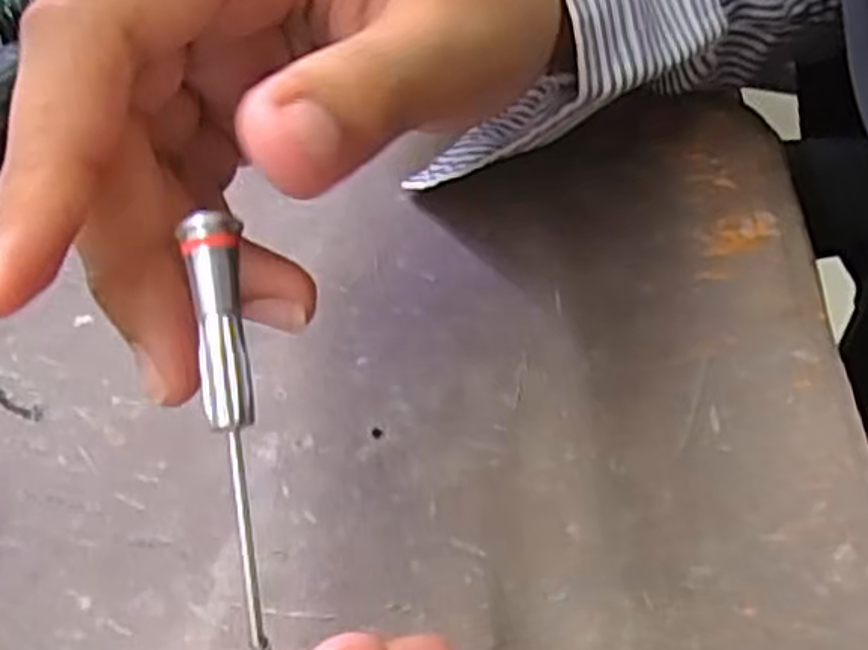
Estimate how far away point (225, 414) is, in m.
0.13
